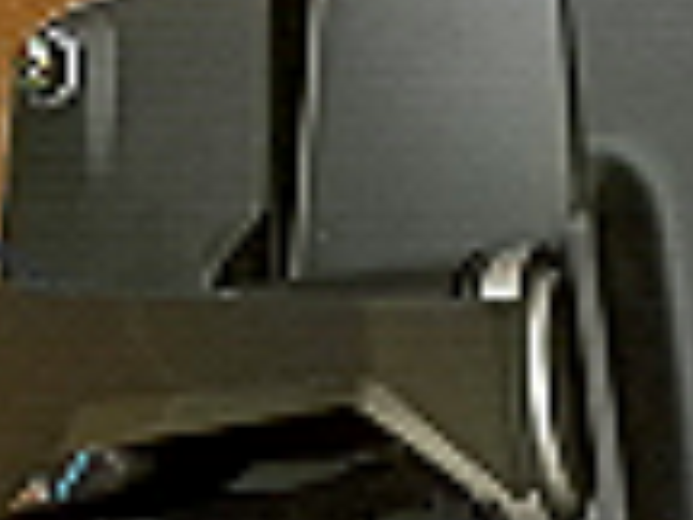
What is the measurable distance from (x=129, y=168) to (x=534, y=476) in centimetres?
34.2

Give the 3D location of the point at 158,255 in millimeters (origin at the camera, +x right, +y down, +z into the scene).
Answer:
(-112, -3, 549)

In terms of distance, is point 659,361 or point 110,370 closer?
point 110,370

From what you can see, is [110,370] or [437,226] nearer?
[110,370]

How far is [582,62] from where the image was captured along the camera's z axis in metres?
0.423

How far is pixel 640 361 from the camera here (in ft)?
1.260

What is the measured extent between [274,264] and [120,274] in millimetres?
108

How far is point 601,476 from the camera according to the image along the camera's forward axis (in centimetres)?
37.8

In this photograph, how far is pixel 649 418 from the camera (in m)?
0.378

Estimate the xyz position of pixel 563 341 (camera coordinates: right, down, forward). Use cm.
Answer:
(9.4, 3.6, 37.0)

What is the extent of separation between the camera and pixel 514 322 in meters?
0.329

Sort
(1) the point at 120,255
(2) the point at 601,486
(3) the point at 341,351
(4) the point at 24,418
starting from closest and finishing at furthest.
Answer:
(4) the point at 24,418 → (3) the point at 341,351 → (2) the point at 601,486 → (1) the point at 120,255

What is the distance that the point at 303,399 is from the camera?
234 mm

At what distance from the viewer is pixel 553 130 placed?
0.455m

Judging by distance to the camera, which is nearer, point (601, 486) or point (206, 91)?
point (601, 486)

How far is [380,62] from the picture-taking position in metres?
0.532

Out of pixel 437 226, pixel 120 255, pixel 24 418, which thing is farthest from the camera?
pixel 120 255

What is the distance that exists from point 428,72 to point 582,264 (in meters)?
0.170

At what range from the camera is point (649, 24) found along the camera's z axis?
1.349 feet

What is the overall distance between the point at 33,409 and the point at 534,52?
13.97 inches

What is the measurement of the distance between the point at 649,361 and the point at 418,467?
148 millimetres

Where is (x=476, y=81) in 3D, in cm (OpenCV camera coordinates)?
(7.5, -10.3, 49.3)

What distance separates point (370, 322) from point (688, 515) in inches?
7.83
